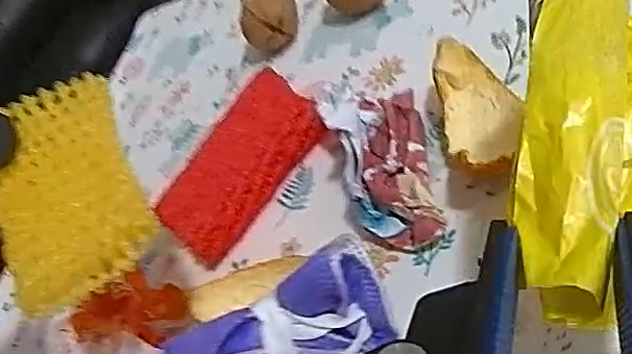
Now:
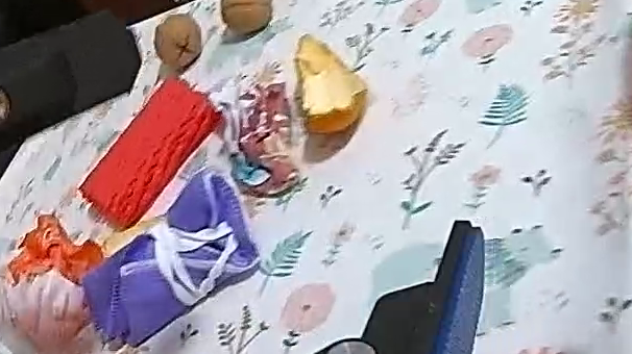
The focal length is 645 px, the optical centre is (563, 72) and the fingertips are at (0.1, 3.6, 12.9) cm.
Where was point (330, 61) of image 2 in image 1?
[477, 73]
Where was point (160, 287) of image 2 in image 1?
out of view
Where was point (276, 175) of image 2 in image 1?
[416, 229]
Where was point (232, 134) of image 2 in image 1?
[354, 168]
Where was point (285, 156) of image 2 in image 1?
[427, 206]
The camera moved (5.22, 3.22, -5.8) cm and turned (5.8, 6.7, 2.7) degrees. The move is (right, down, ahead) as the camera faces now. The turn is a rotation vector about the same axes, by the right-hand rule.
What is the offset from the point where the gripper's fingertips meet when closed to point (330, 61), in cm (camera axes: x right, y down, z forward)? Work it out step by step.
Match in image 1: (477, 73)
Lens distortion: small
Corrected for the turn = (477, 73) rotated by (-5.8, -6.7, -2.7) degrees = (400, 145)
Shift in y = 145 - 61 = 84 px
Pixels from centre = 145 - 72 = 73 px
Depth = (focal length * move down - pixels from centre * move ahead) / shift = (645 * 3.22 - 73 * (-5.8)) / 84 = (2076.9 - (-423.4)) / 84 = 2500.3 / 84 = 29.8 cm
Right of the camera: about -11.3 cm
Down from the camera: about -0.5 cm
Offset = (right, down, depth) - fingertips = (-11.3, -0.5, 29.8) - (0.1, 3.6, 12.9) = (-11.4, -4.1, 16.9) cm
Between the fingers? no
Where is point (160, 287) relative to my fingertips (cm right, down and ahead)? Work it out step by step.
Match in image 1: out of view, so can't triangulate
Estimated depth: about 20.3 cm
Right of the camera: about -15.6 cm
Down from the camera: about 8.3 cm
Offset = (right, down, depth) - fingertips = (-15.6, 8.3, 20.3) - (0.1, 3.6, 12.9) = (-15.7, 4.7, 7.4) cm
Between the fingers? no
